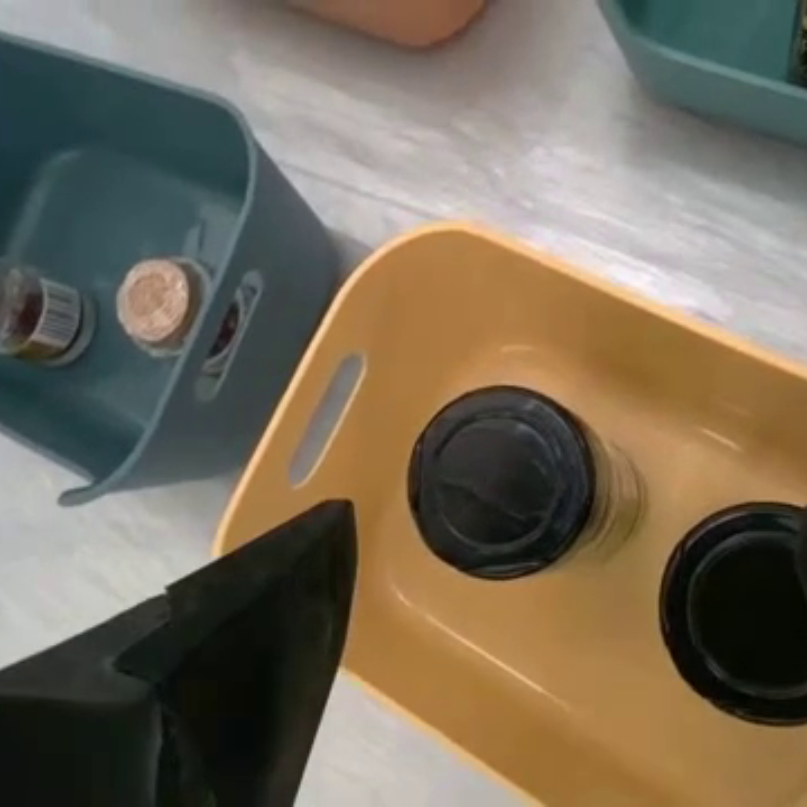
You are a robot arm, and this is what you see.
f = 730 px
The teal bin at column 88, row 169 and the yellow bin at column 521, row 662, which one is more close to the robot fingers? Reply in plain English.
Answer: Nearer: the yellow bin
